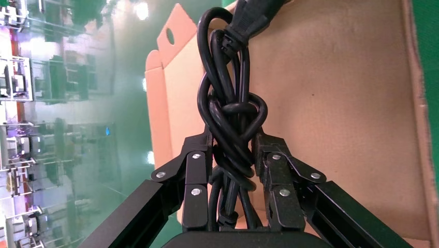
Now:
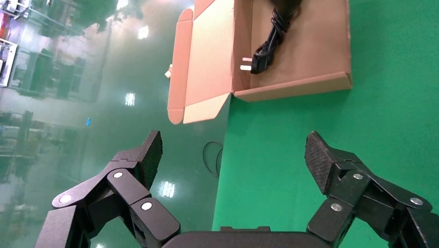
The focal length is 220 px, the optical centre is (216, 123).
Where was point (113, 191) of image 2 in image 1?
on the gripper
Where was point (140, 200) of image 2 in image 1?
on the gripper
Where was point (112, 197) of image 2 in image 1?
on the gripper
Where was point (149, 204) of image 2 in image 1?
on the gripper
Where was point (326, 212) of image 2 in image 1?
on the gripper
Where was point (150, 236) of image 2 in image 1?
on the gripper
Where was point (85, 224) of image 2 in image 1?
on the gripper
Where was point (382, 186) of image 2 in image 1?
on the gripper
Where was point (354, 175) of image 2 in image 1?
on the gripper
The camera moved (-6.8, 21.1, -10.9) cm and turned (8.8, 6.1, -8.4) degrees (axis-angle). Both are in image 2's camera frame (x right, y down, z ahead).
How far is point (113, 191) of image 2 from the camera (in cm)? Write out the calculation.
Same point in image 1: it moves with the camera, so can't triangulate
Depth ~ 10.1 cm
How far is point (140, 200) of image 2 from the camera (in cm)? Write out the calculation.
Same point in image 1: it moves with the camera, so can't triangulate
Depth ~ 8.9 cm
